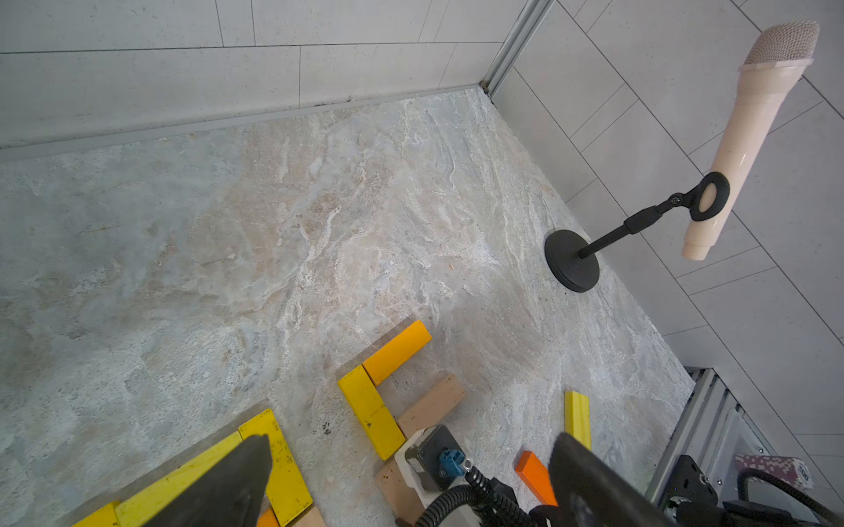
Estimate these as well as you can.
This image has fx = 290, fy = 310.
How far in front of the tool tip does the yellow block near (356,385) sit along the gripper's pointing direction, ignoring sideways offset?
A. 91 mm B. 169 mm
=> B
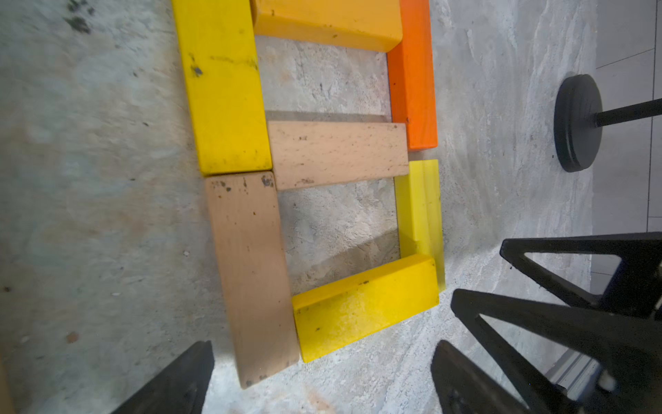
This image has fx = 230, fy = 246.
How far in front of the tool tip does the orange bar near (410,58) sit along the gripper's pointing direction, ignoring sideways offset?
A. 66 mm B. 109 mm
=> B
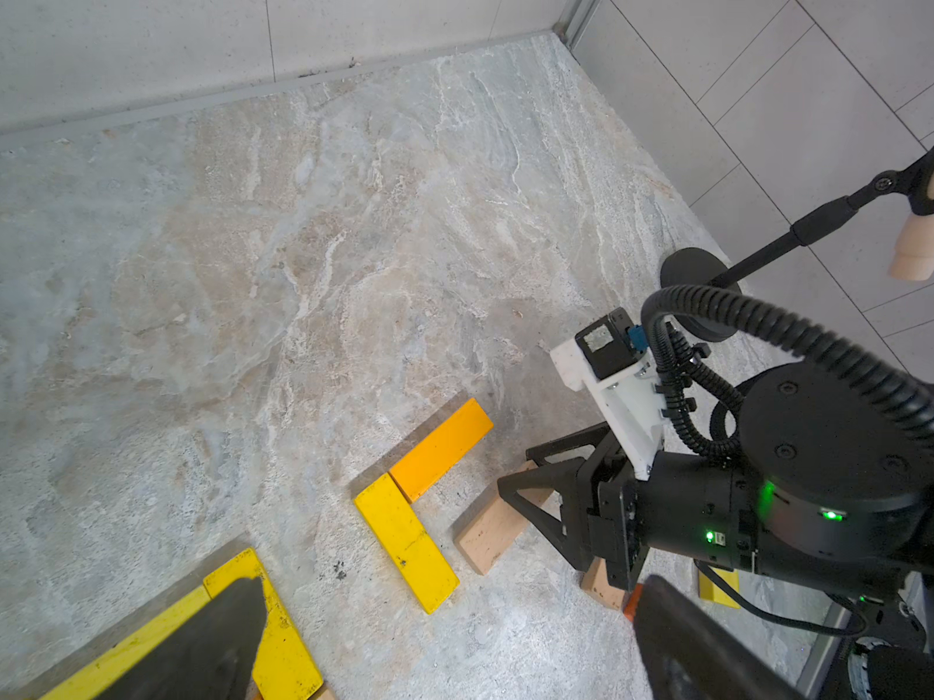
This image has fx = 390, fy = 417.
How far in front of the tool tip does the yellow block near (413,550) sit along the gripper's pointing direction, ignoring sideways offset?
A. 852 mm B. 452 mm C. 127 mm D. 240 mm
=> C
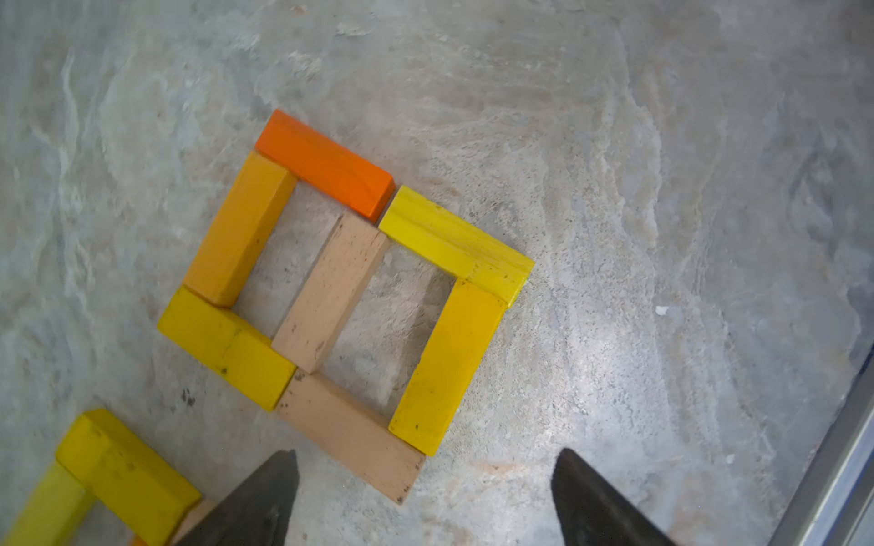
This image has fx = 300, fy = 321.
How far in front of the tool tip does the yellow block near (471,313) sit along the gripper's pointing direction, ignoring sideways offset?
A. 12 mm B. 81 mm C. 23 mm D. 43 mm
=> B
